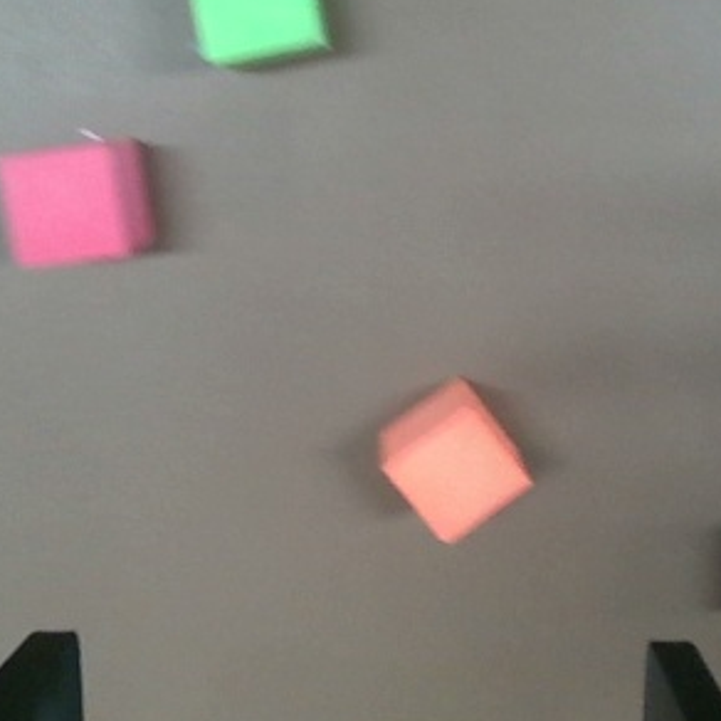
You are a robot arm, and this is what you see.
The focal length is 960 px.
(1) Suppose the orange block located at (x=453, y=462) is pushed on its right side, camera view. Does it slide toward the pink block located at (x=75, y=203)?
Solution: Yes
(2) If a box is put right beside the pink block located at (x=75, y=203) on its right-hand side in the picture, is it horizontally closer to the orange block located at (x=453, y=462) than the pink block located at (x=75, y=203) is?
Solution: Yes
(3) Sweeping upward from the bottom border of the picture, would the orange block located at (x=453, y=462) be reached after the pink block located at (x=75, y=203)?
Solution: No
